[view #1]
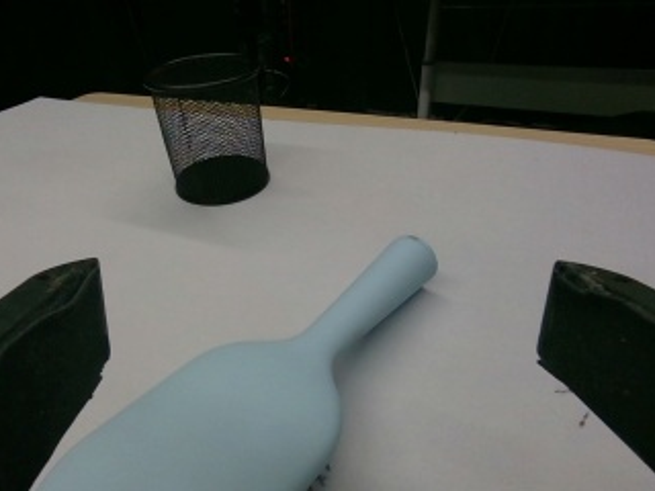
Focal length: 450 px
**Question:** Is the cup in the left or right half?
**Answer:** Left.

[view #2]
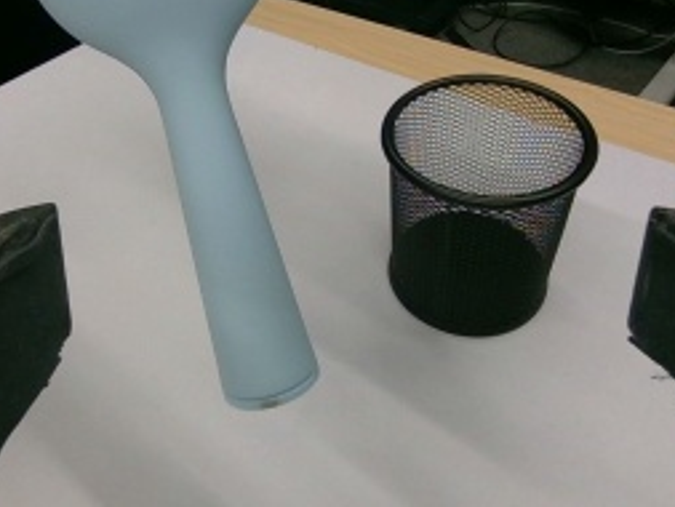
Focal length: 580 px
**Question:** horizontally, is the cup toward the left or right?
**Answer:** Right.

